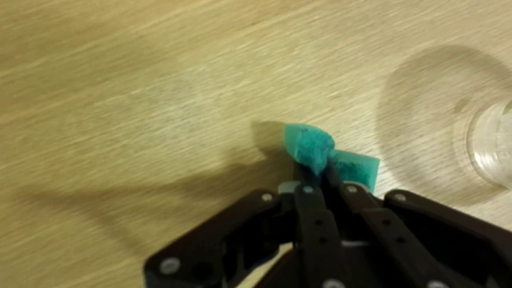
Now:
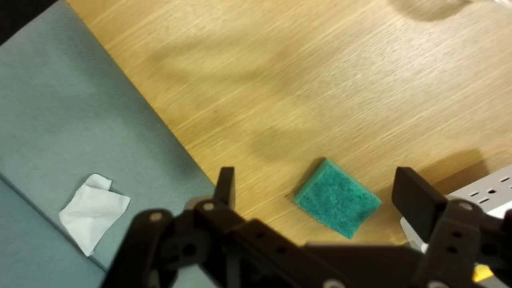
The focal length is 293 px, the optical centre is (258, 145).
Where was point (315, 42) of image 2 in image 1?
hidden
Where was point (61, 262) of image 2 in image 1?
out of view
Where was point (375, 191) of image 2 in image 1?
out of view
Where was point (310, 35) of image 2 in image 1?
hidden
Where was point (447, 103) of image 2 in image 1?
out of view
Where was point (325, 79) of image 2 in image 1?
hidden
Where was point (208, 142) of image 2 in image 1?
out of view
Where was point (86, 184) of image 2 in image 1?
out of view
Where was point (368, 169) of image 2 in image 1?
out of view
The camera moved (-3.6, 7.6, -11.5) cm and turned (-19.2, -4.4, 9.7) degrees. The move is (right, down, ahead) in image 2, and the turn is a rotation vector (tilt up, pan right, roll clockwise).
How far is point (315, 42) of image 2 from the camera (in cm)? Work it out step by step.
Match in image 1: hidden, so can't triangulate
Depth ≈ 29.4 cm
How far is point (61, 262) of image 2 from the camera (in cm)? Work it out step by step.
Match in image 1: out of view, so can't triangulate
Depth ≈ 59.4 cm
